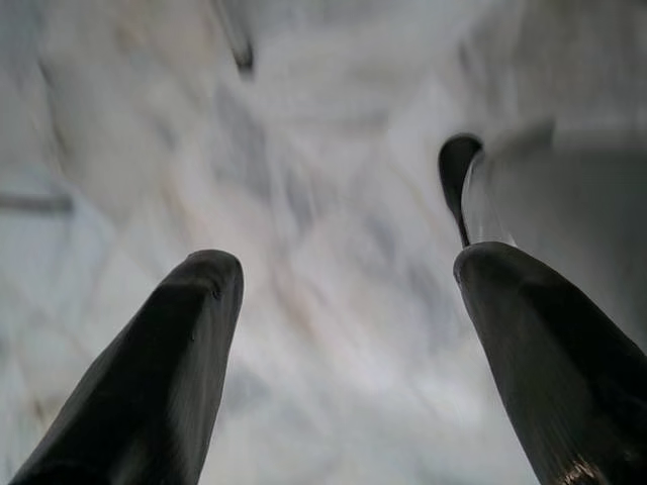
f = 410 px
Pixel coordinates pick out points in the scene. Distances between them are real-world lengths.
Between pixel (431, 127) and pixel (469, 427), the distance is 47.5cm.
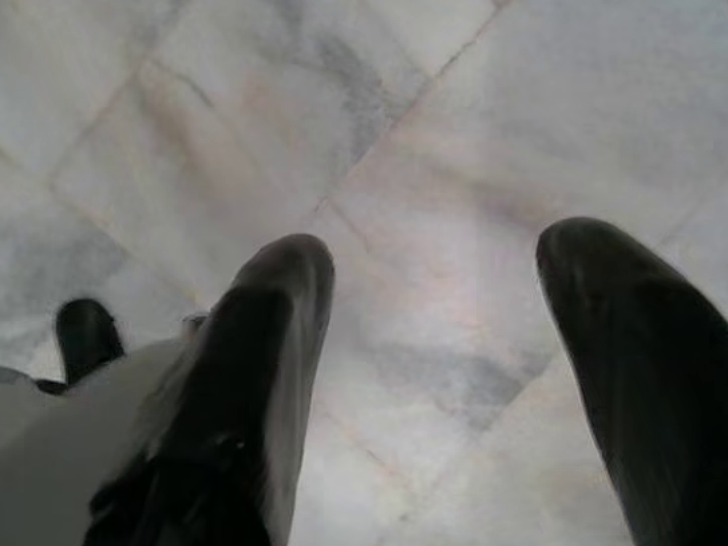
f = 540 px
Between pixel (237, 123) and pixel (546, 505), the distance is 59.6cm.
